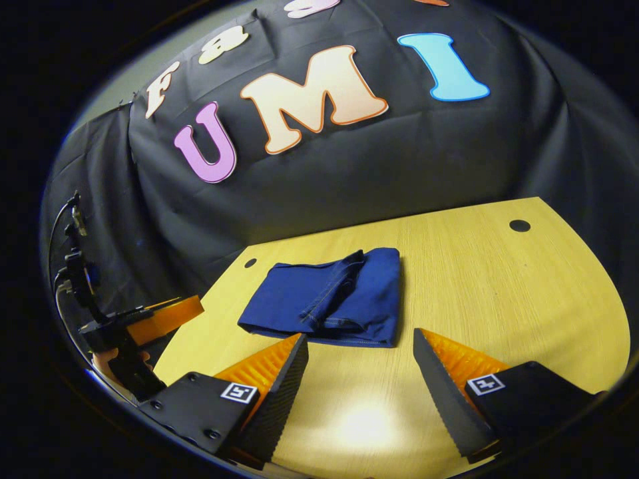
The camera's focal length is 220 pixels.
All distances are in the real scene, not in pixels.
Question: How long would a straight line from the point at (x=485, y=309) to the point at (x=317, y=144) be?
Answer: 60.0 cm

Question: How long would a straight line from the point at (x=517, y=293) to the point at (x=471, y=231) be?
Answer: 24.0 cm

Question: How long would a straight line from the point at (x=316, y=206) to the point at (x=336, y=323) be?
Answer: 45.7 cm

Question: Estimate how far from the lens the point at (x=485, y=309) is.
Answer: 25.8 cm

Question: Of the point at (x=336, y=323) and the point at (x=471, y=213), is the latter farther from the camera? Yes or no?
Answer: yes

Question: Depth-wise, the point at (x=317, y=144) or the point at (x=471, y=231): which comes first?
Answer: the point at (x=471, y=231)

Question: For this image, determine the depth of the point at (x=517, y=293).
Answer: 24.2 cm

